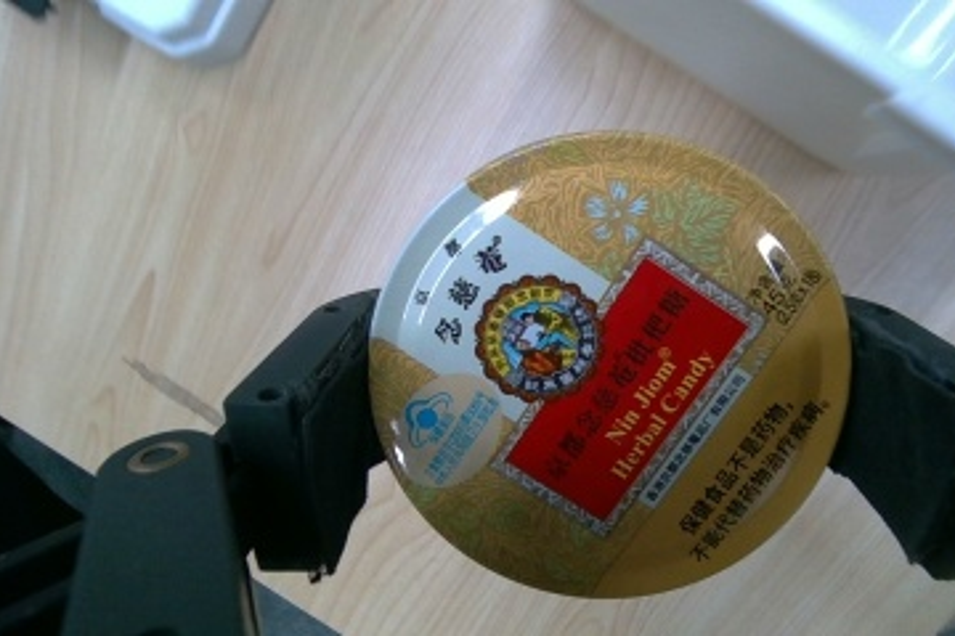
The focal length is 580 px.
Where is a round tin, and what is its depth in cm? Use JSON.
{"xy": [611, 340], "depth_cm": 8.0}
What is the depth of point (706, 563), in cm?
8.4
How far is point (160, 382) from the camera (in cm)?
29.8
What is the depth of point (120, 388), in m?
0.30
